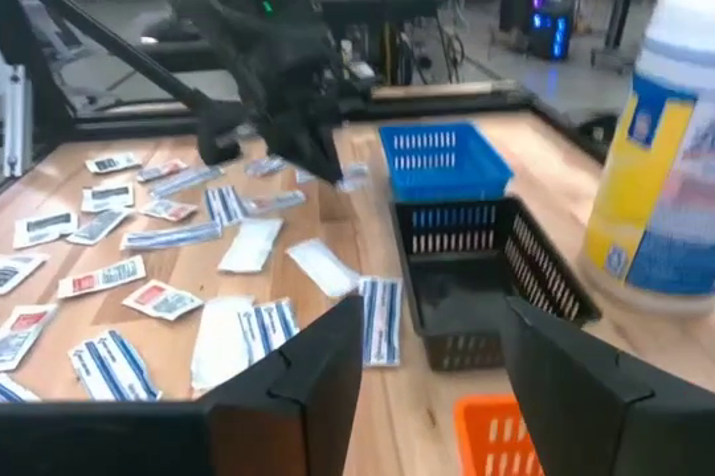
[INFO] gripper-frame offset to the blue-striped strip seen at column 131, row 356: Left 19.0 centimeters, down 12.1 centimeters, forward 15.0 centimeters.
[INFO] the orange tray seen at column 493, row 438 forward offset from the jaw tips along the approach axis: 6.1 centimeters.
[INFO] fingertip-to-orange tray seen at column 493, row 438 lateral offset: Right 3.6 centimeters.
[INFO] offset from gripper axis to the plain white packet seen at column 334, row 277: Left 6.1 centimeters, down 10.0 centimeters.
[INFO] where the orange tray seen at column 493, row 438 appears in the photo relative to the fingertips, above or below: Below.
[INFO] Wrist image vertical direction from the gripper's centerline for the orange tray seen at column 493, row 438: Down.
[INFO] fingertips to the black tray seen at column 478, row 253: 28.5 centimeters.
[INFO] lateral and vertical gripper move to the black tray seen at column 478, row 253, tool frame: Right 6.5 centimeters, down 9.0 centimeters.
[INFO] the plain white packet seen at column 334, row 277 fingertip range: 26.0 centimeters.
